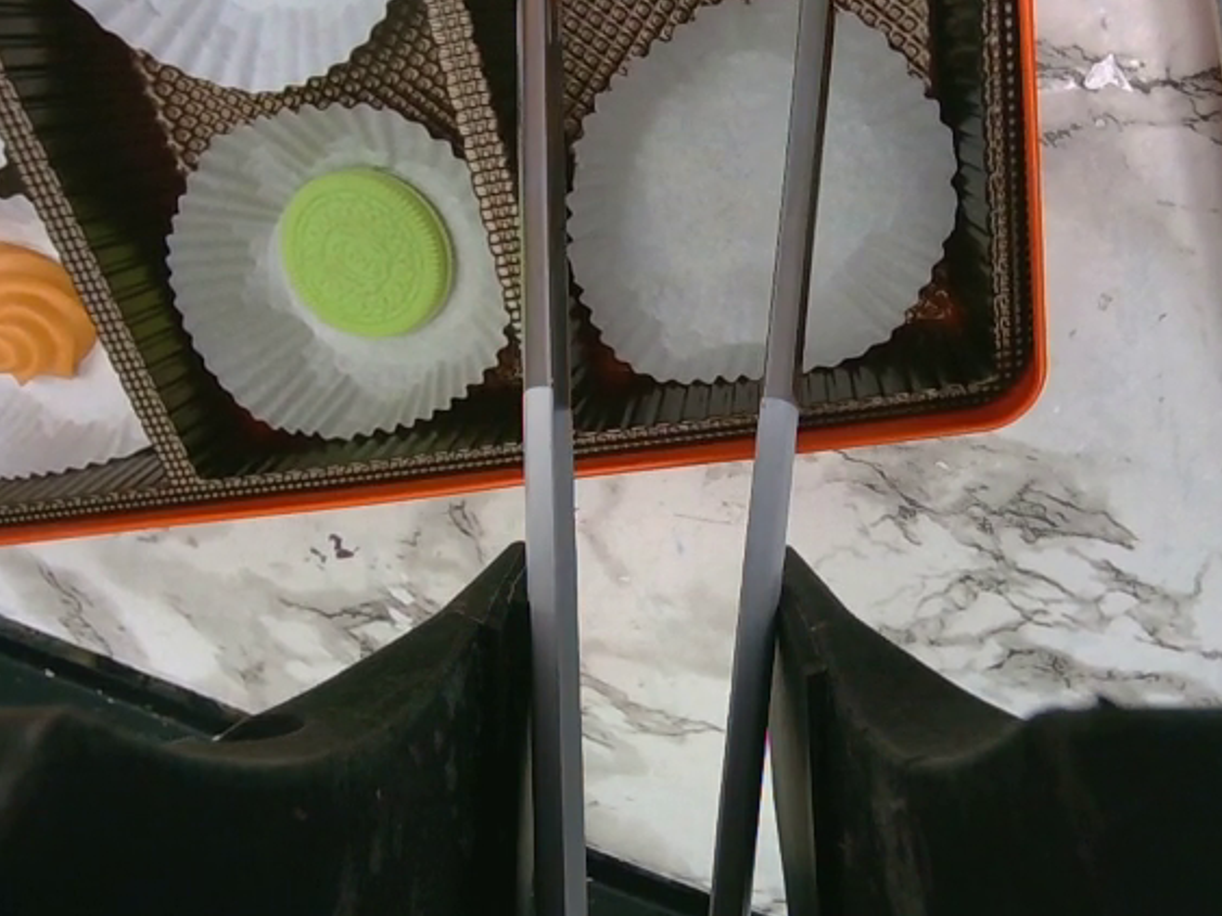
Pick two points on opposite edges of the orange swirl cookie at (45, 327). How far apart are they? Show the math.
Actual size ≈ 3.4 cm
Endpoints: (45, 257), (45, 374)
Apparent size = 374 − 257 = 117 px
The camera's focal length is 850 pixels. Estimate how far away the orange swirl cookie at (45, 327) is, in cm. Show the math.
Depth = focal length × actual size ÷ apparent size = 850 × 3.4 ÷ 117 = 24.7 cm
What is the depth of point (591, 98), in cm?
18.9
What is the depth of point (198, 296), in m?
0.217
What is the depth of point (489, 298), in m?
0.226
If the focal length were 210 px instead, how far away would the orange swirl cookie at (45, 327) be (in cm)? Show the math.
Depth = focal length × actual size ÷ apparent size = 210 × 3.4 ÷ 117 = 6.1 cm
